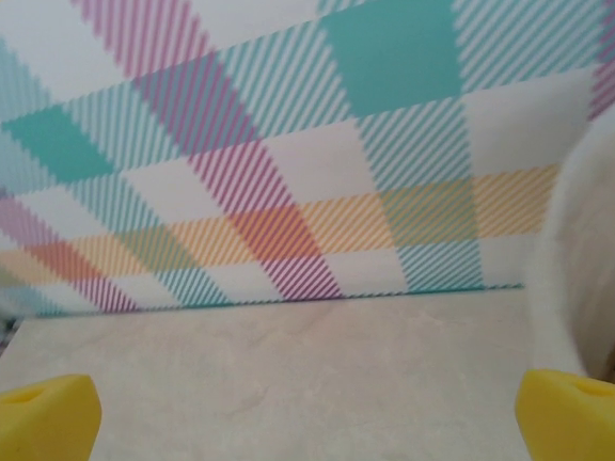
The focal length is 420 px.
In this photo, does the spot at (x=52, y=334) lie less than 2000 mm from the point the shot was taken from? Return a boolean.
true
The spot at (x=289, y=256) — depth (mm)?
roughly 517 mm
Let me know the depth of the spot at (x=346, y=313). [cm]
roughly 53.4 cm
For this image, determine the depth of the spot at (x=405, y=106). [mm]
roughly 340 mm
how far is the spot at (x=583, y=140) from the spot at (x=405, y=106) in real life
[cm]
roughly 16.8 cm
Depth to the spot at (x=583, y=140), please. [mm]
roughly 190 mm
